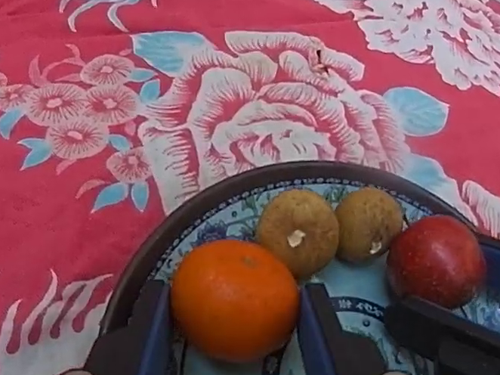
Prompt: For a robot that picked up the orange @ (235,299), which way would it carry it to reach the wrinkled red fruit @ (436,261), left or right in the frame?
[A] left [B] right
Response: B

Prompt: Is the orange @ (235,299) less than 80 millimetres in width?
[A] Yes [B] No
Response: A

